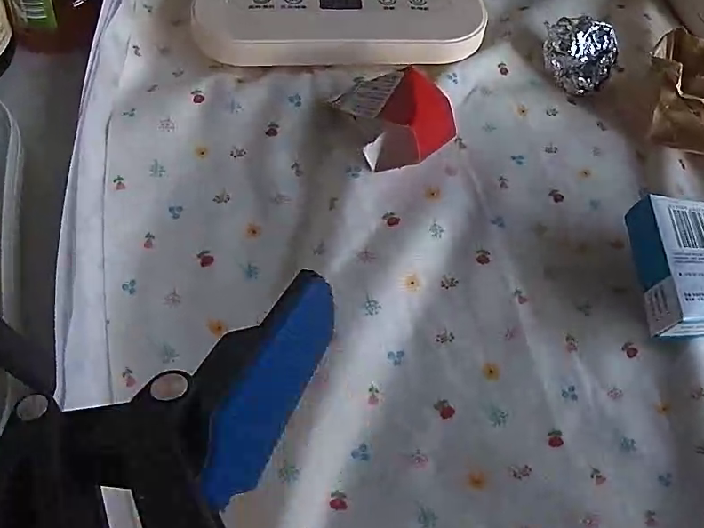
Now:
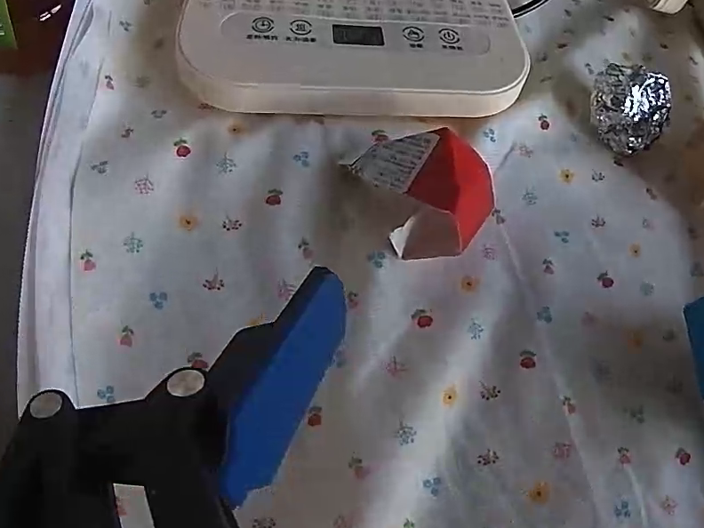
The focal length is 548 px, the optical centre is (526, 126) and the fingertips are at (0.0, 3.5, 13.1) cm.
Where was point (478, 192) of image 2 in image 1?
[438, 116]
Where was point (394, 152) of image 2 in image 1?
[369, 89]
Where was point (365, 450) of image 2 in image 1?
[336, 319]
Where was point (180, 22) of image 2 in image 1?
out of view
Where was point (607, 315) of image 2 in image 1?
[557, 225]
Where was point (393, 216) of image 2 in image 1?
[367, 138]
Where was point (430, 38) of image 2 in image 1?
[401, 2]
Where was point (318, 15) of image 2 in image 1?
out of view
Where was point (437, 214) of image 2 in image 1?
[401, 129]
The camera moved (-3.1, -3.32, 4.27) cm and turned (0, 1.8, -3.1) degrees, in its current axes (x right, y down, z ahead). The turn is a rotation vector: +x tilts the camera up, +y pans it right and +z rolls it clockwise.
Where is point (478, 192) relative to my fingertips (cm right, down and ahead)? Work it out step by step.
Match in image 1: (438, 116)
Lens distortion: small
With the camera's turn undone = (438, 116) rotated by (0, -1.8, 3.1) degrees = (421, 111)
Shift in y = 111 - 192 = -81 px
Pixels from centre = 111 - 126 = -15 px
Depth = (focal length · move down - pixels from centre · move ahead) / shift = (548 · (-3.32) - (-15) · 4.27) / (-81) = (-1819.36 - (-64.05)) / (-81) = -1755.31 / (-81) = 21.7 cm
Right of the camera = (x - centre x) · depth / focal length = (478 - 526) · 21.7 / 548 = -1.9 cm
Down from the camera = (y - centre y) · depth / focal length = (192 - 126) · 21.7 / 548 = 2.6 cm
Offset = (right, down, depth) - fingertips = (-1.9, 2.6, 21.7) - (0.0, 3.5, 13.1) = (-1.9, -0.9, 8.6) cm
Would closing now pinch that exact spot? no
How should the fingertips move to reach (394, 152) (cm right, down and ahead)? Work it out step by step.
Match in image 1: (369, 89)
Lens distortion: small
With the camera's turn undone = (369, 89) rotated by (0, -1.8, 3.1) degrees = (352, 80)
Shift in y = 80 - 152 = -72 px
Pixels from centre = 80 - 126 = -46 px
Depth = (focal length · move down - pixels from centre · move ahead) / shift = (548 · (-3.32) - (-46) · 4.27) / (-72) = (-1819.36 - (-196.42)) / (-72) = -1622.94 / (-72) = 22.5 cm
Right of the camera ≈ -5.6 cm
Down from the camera ≈ 1.1 cm
Offset = (right, down, depth) - fingertips = (-5.6, 1.1, 22.5) - (0.0, 3.5, 13.1) = (-5.6, -2.4, 9.4) cm
Would closing now pinch that exact spot? no
